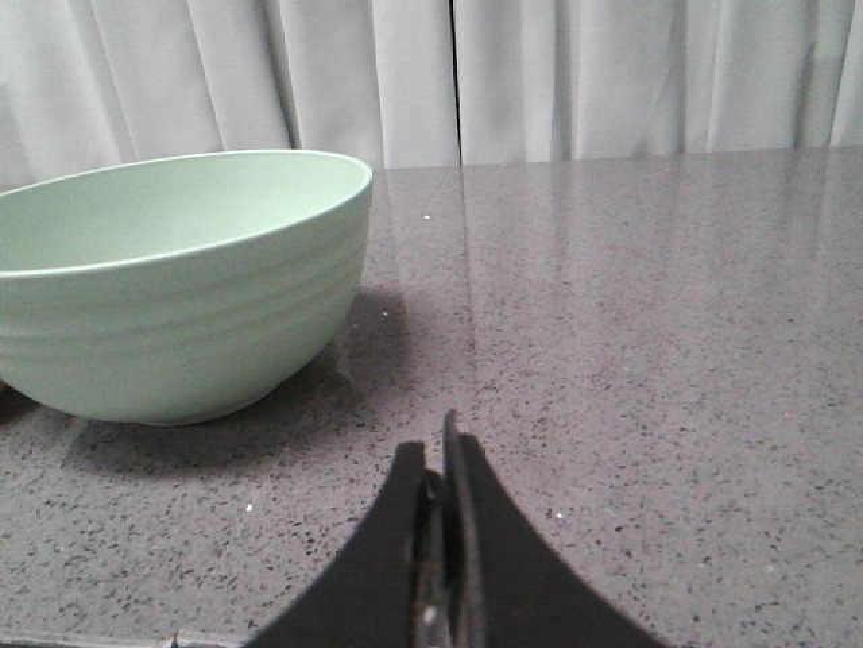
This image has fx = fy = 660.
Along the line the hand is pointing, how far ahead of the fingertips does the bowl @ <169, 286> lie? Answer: Approx. 4.6 inches
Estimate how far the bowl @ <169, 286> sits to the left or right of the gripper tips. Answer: Left: 3.6 inches
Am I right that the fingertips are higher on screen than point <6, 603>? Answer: Yes
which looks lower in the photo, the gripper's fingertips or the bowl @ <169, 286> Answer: The gripper's fingertips
